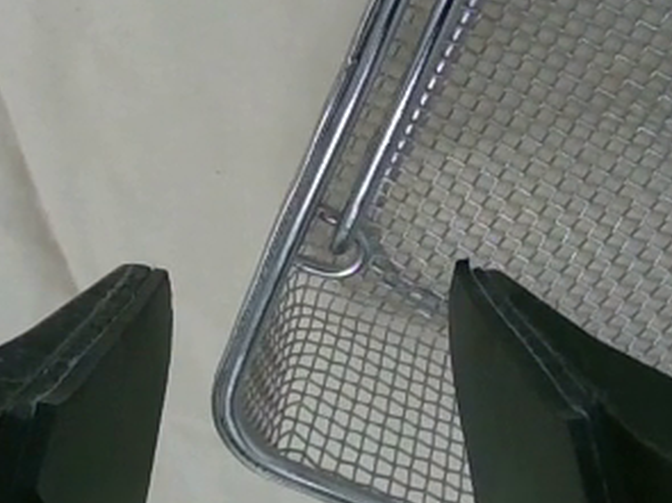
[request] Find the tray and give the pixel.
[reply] <386, 48>
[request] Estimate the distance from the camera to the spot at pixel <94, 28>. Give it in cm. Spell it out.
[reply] Twenty-four centimetres.
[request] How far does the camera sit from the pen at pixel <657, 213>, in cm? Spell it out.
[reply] Pen not visible.
